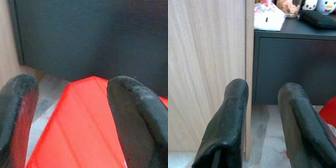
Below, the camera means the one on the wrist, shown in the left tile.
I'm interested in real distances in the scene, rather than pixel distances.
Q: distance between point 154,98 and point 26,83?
5.0 cm
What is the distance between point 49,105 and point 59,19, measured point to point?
43.7 cm
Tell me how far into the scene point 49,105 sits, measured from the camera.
82.3 cm
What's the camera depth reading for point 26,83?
8.2 cm
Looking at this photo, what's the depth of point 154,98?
7.2 cm
